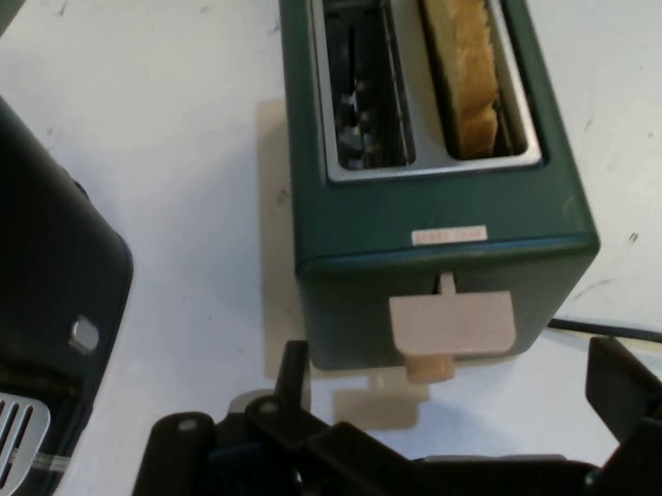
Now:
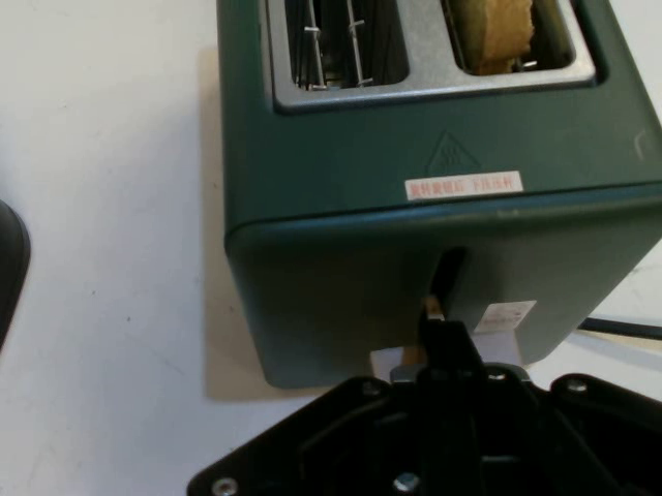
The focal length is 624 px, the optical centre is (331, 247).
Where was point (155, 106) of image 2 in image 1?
[224, 149]
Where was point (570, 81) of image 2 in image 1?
[524, 164]
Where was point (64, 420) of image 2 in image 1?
[162, 392]
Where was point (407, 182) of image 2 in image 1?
[413, 232]
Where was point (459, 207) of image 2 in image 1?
[446, 249]
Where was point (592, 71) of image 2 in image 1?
[539, 157]
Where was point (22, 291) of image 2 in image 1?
[127, 295]
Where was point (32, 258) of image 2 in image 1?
[135, 271]
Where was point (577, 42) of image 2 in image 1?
[530, 137]
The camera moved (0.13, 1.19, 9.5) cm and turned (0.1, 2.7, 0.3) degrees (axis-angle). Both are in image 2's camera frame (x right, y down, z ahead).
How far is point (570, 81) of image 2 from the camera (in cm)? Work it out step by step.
In image 1: (524, 164)
Lens distortion: small
Corrected for the turn = (524, 164) rotated by (-0.1, -2.7, -0.3) degrees = (492, 165)
Shift in y = 165 − 81 = 84 px
Pixels from centre = 165 − 247 = -82 px
Depth = (focal length × move down − pixels from centre × move ahead) ÷ shift = (624 × 1.19 − (-82) × 9.5) ÷ 84 = (742.56 − (-779)) ÷ 84 = 1521.56 ÷ 84 = 18.1 cm
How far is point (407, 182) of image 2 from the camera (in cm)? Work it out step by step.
In image 1: (413, 232)
Lens distortion: small
Corrected for the turn = (413, 232) rotated by (-0.1, -2.7, -0.3) degrees = (383, 233)
Shift in y = 233 − 182 = 51 px
Pixels from centre = 233 − 247 = -14 px
Depth = (focal length × move down − pixels from centre × move ahead) ÷ shift = (624 × 1.19 − (-14) × 9.5) ÷ 51 = (742.56 − (-133)) ÷ 51 = 875.56 ÷ 51 = 17.2 cm
